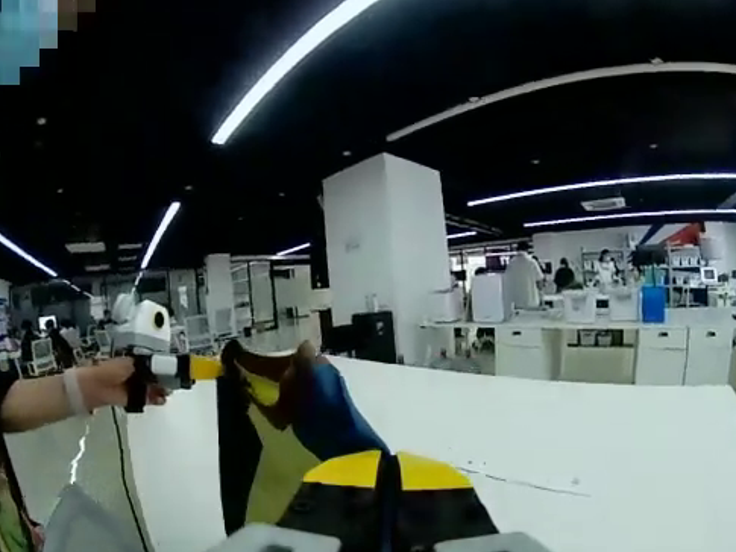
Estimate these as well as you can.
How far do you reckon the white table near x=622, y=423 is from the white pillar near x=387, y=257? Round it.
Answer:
approx. 2.7m
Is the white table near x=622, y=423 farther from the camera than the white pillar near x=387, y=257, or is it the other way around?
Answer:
the white pillar
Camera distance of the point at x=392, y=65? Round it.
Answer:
approx. 2.1m
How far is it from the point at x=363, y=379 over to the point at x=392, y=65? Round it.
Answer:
approx. 2.2m
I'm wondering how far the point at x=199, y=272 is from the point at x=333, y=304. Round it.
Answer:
approx. 3.5m
